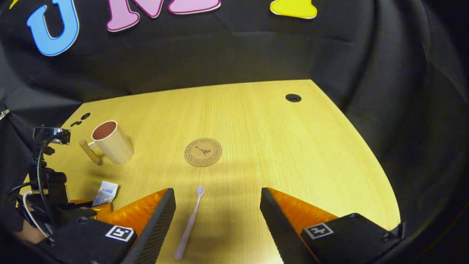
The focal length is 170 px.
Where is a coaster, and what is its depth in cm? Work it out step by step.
Location: (203, 150)
Endpoints: (184, 152), (222, 152)
Size in pixels = 222 − 184 = 38 px
Real size ≈ 8.8 cm
Depth = focal length × real size / size in pixels = 170 × 8.8 / 38 = 39.4 cm
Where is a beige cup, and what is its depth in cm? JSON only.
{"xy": [108, 138], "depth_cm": 32.3}
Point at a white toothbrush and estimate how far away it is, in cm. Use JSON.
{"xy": [200, 189], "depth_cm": 30.6}
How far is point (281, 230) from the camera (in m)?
0.080
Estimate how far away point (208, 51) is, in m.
0.523
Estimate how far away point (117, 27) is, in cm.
40.9
